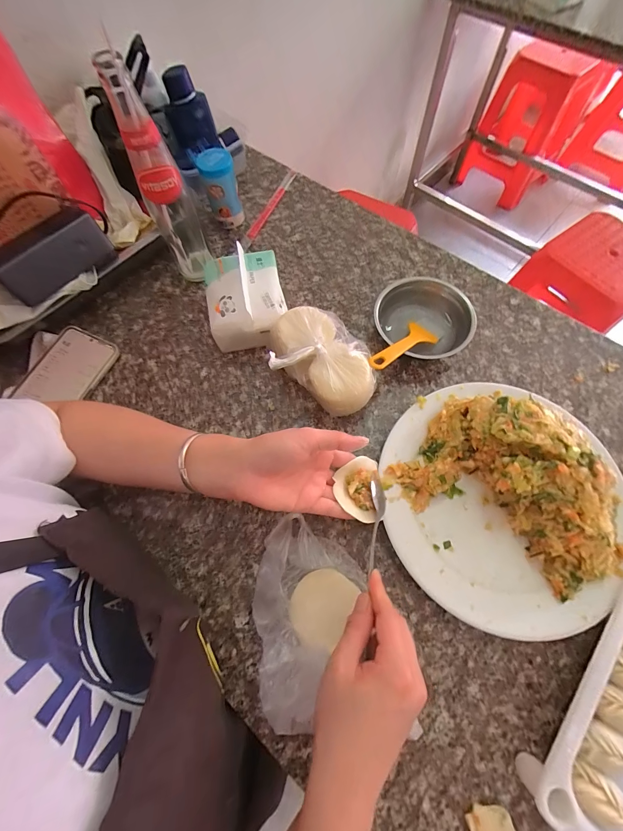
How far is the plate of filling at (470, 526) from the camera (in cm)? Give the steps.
Edges: (503, 384), (503, 639)
Actual size ≈ 24.2 cm
Size in pixels = 639 - 384 = 255 px
Focal length ≈ 320 px
Distance = focal length × actual size / size in pixels = 320 × 24.2 / 255 = 30.4 cm
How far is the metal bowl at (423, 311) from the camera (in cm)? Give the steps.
Edges: (373, 317), (477, 317)
Actual size ≈ 13.4 cm
Size in pixels = 477 - 373 = 104 px
Distance = focal length × actual size / size in pixels = 320 × 13.4 / 104 = 41.2 cm
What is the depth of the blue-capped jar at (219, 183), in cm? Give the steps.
Edges: (208, 149), (238, 227)
Actual size ≈ 12.7 cm
Size in pixels = √((238 - 208)² + (227 - 149)²) = 84 px
Distance = focal length × actual size / size in pixels = 320 × 12.7 / 84 = 48.4 cm
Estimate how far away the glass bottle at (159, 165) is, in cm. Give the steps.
Edges: (97, 51), (204, 281)
Actual size ≈ 30.1 cm
Size in pixels = √((204 - 97)² + (281 - 51)²) = 254 px
Distance = focal length × actual size / size in pixels = 320 × 30.1 / 254 = 37.9 cm
